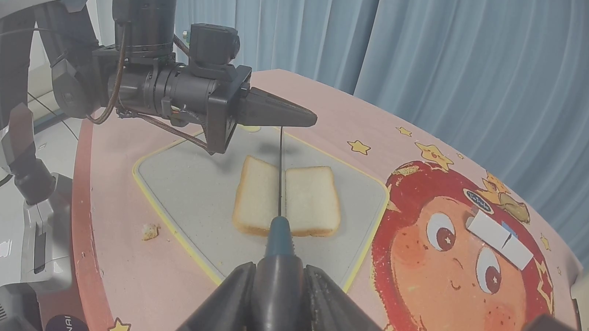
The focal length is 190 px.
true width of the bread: 5.2cm
